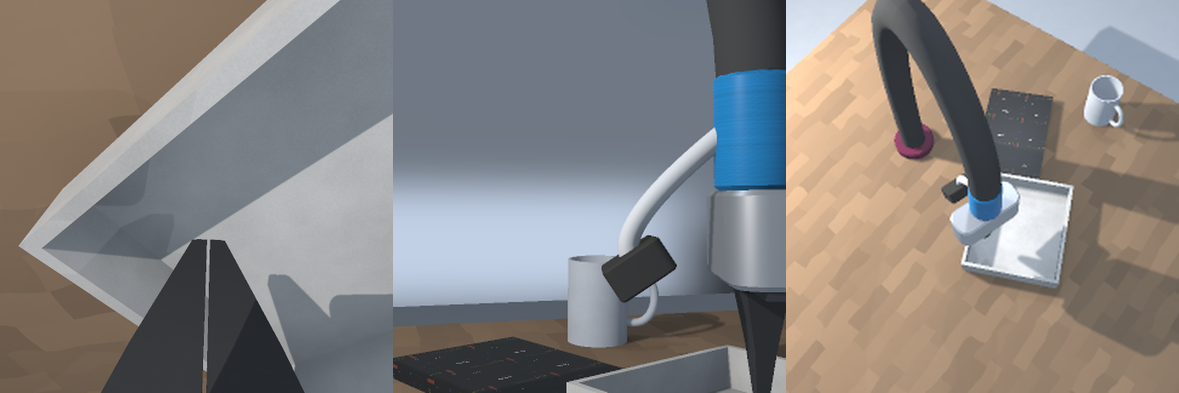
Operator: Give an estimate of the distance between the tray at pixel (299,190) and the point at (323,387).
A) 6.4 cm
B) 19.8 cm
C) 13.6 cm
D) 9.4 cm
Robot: C) 13.6 cm
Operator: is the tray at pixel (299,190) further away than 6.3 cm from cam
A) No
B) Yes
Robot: B) Yes
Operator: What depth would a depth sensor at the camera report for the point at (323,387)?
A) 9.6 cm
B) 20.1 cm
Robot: B) 20.1 cm
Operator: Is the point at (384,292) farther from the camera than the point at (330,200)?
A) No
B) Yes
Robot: B) Yes
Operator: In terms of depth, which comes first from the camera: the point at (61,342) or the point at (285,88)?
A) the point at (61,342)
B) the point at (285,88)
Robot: B) the point at (285,88)
